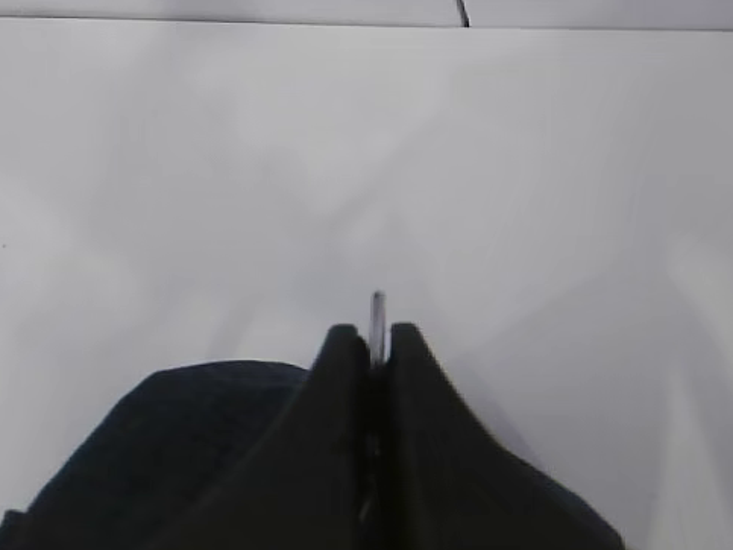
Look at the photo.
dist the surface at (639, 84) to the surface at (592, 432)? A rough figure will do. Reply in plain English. Around 6 inches, point to point.
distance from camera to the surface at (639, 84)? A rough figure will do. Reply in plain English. The surface at (639, 84) sits about 13 inches away.
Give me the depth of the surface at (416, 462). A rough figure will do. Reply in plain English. About 3 inches.
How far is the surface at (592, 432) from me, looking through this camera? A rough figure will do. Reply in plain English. 12 inches, roughly.
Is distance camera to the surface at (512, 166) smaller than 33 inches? yes
